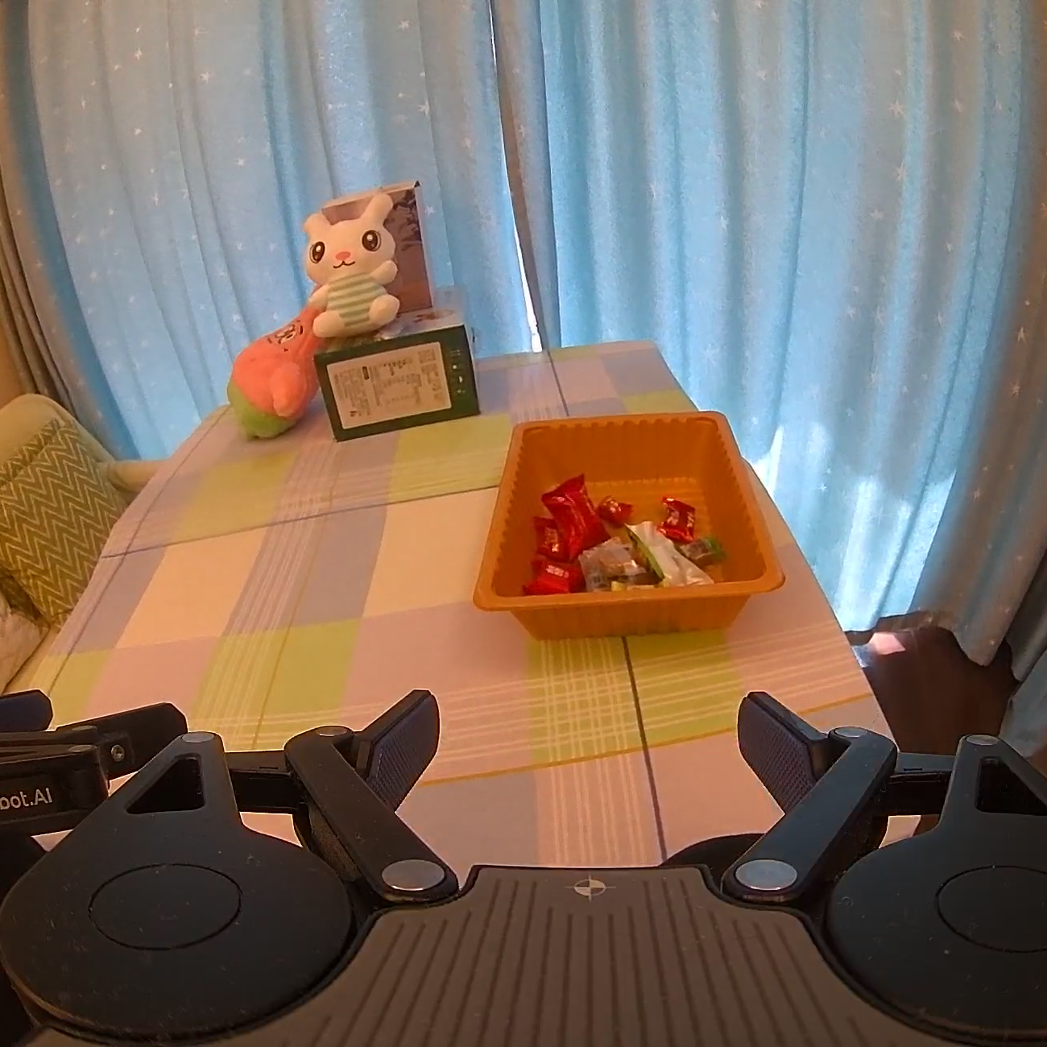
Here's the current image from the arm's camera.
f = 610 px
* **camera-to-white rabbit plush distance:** 664 mm
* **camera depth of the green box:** 731 mm
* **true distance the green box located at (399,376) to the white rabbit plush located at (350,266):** 162 mm
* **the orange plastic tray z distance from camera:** 621 mm
